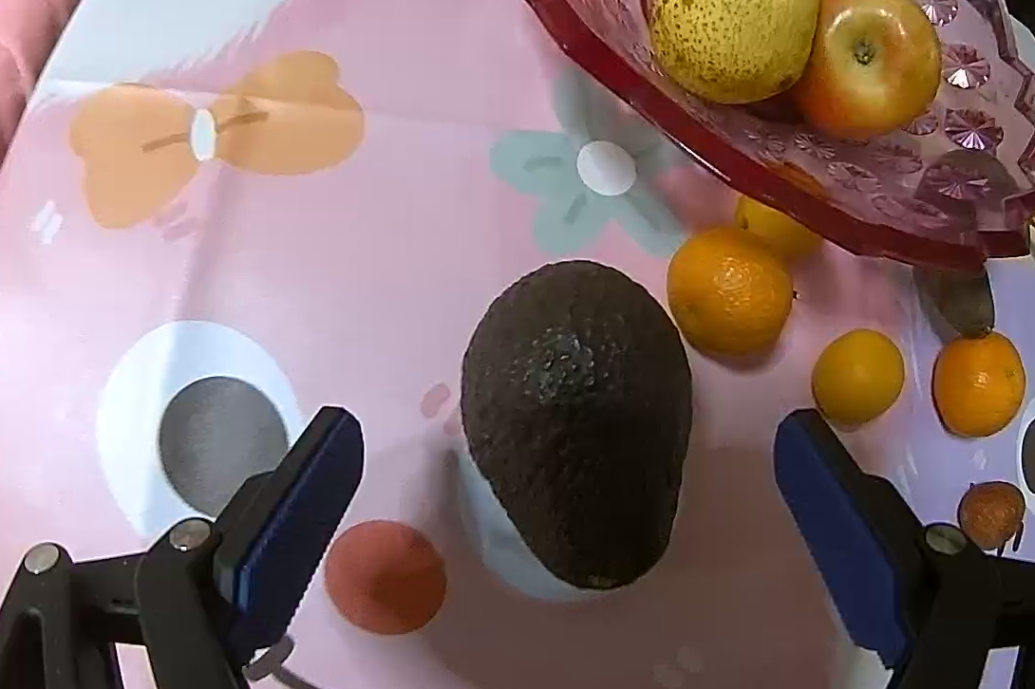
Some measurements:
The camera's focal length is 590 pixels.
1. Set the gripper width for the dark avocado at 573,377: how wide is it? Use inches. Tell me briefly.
In reality, the dark avocado at 573,377 is 2.1 inches wide.
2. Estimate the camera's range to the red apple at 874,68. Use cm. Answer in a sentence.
The red apple at 874,68 is at a depth of 18.8 centimeters.
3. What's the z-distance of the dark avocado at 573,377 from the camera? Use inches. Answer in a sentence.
From the lens, the dark avocado at 573,377 is about 4.7 inches away.
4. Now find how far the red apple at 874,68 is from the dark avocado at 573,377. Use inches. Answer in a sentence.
The real-world distance between the dark avocado at 573,377 and the red apple at 874,68 is approximately 6.5 inches.
